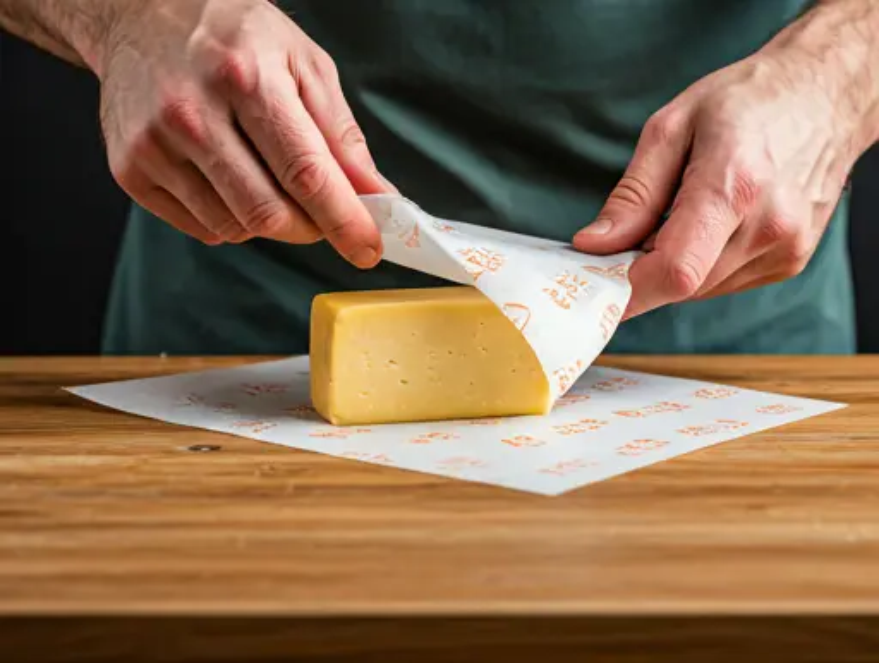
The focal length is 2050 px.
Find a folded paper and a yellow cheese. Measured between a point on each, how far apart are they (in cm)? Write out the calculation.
Folded paper: at (517, 444), depth ≈ 85.7 cm
Yellow cheese: at (419, 358), depth ≈ 91.5 cm
Difference in the image plane ≈ 5.4 cm
Depth difference = 91.5 − 85.7 = 5.8 cm
Distance = √(difference in the image plane² + depth difference²) = √(5.4² + 5.8²) = 7.9 cm
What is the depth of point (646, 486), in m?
0.788
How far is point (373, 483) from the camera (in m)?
0.793
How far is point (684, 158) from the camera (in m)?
0.947
